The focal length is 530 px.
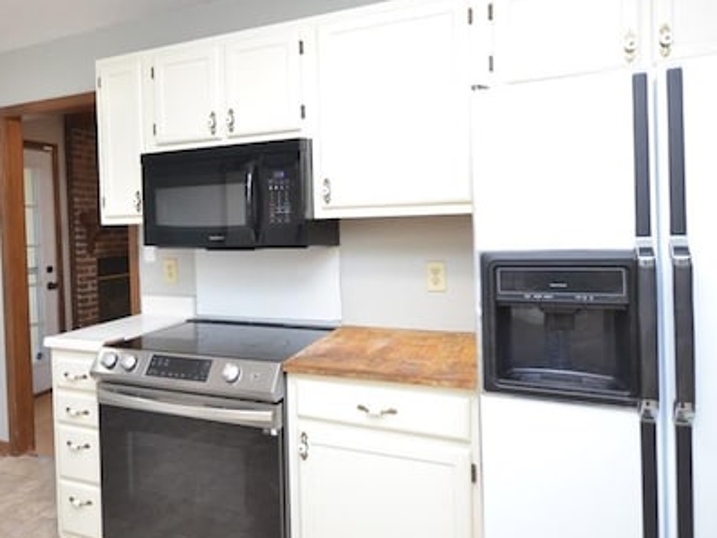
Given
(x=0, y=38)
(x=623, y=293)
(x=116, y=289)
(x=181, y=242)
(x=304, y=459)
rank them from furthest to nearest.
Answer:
(x=116, y=289) > (x=0, y=38) > (x=181, y=242) > (x=304, y=459) > (x=623, y=293)

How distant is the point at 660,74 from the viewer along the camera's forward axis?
1.37m

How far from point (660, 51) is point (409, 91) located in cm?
76

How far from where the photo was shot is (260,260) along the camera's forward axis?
8.25 feet

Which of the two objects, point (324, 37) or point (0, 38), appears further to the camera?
point (0, 38)

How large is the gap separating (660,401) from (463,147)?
945 millimetres

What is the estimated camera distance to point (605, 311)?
1493mm

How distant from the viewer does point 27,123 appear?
4.06m

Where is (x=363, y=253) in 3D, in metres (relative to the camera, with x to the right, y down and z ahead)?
(0.01, -0.07, 2.37)

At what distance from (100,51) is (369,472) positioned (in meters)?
2.58

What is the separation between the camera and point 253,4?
2454 mm

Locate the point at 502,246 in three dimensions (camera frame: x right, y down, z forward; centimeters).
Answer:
(39, -7, 152)

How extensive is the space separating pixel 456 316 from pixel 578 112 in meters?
1.05

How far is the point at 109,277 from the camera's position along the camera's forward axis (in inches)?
195

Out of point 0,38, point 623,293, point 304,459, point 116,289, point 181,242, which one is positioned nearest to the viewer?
point 623,293

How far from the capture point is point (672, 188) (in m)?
1.38

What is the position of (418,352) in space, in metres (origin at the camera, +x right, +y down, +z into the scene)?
(0.20, 0.30, 1.97)

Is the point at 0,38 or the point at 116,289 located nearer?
the point at 0,38

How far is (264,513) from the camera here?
1850 millimetres

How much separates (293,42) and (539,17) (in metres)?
0.88

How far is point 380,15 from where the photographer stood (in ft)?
6.29

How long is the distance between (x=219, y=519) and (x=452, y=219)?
56.4 inches

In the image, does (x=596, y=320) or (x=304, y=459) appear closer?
(x=596, y=320)
